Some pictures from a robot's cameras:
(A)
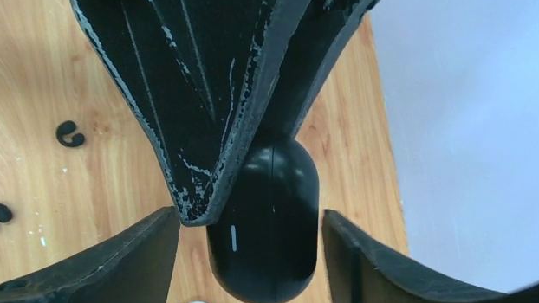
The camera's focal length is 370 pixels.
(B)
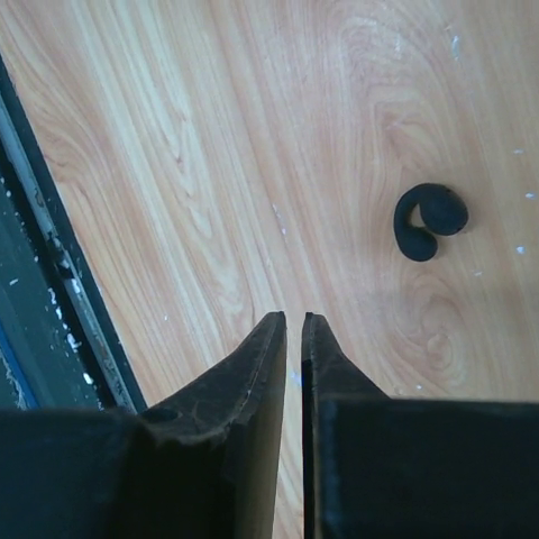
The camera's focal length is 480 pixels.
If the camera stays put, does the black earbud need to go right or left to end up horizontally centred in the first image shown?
Right

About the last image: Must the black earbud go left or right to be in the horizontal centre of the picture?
Left

